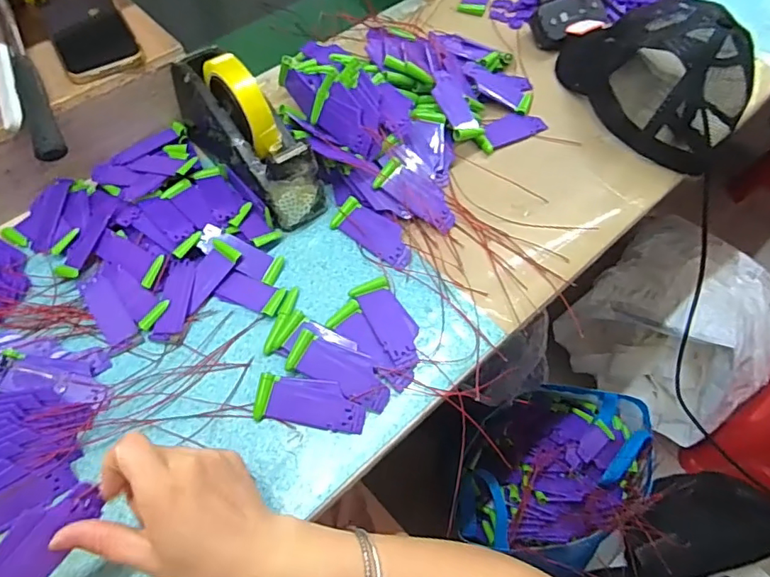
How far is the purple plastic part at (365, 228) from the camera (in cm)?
50.6
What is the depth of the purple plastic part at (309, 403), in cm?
42.1
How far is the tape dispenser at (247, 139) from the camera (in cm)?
50.4
